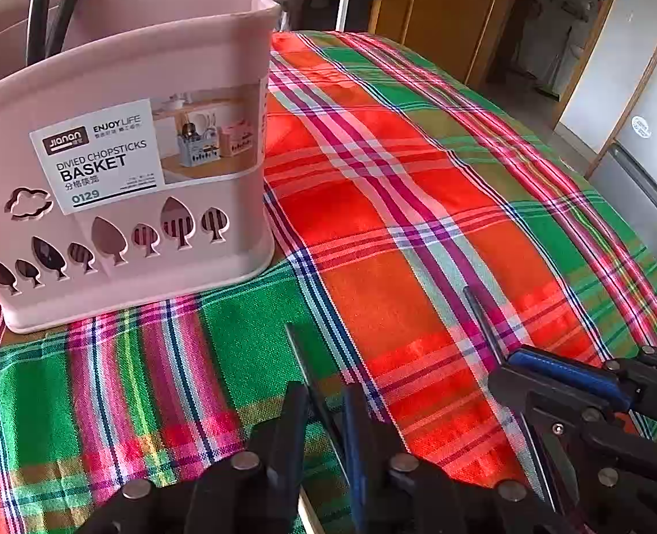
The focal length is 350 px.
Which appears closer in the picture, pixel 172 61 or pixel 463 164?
pixel 172 61

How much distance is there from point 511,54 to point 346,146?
331.1 centimetres

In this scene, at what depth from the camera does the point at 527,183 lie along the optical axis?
0.765 ft

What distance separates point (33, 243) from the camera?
0.096 m

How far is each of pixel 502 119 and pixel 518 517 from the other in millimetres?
350

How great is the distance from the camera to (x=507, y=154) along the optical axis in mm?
255

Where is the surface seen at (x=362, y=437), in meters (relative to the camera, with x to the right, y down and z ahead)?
(0.009, 0.045, 0.085)

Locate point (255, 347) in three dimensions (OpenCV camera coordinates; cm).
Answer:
(-2.8, 3.1, 13.2)

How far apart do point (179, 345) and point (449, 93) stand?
1.108 ft

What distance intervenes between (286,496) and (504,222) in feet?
0.626

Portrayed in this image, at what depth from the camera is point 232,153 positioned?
0.106 meters

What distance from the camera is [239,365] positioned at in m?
0.126

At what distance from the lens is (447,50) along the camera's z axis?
126.3 centimetres

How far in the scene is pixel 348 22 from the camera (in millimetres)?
1003

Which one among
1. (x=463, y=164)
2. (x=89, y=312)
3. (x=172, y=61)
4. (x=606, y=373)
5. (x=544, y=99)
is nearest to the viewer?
(x=172, y=61)

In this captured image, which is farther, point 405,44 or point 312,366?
point 405,44

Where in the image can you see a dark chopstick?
(316, 400)

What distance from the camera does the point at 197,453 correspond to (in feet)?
0.339
